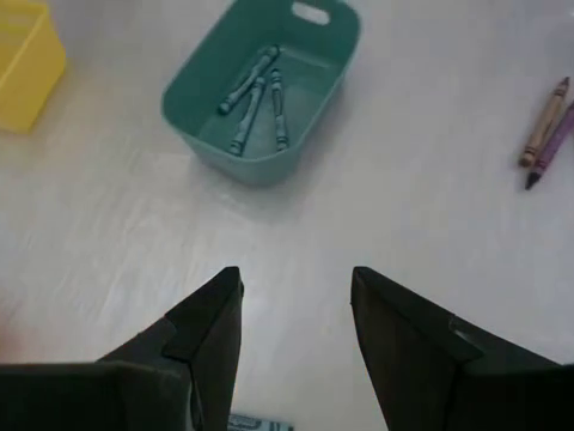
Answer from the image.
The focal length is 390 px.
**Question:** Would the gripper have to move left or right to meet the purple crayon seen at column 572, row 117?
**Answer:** It's right for the purple crayon seen at column 572, row 117.

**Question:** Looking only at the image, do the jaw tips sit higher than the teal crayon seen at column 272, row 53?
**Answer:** No.

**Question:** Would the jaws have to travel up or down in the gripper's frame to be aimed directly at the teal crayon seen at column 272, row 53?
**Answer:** In the gripper frame, pointing straight at the teal crayon seen at column 272, row 53 requires the gripper to move up.

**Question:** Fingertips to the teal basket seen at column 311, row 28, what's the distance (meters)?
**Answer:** About 0.282 m from the teal basket seen at column 311, row 28.

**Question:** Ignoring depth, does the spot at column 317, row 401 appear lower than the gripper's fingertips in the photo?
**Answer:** Yes.

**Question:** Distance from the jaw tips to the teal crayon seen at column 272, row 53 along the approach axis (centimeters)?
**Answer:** 28.4 cm along the approach axis.

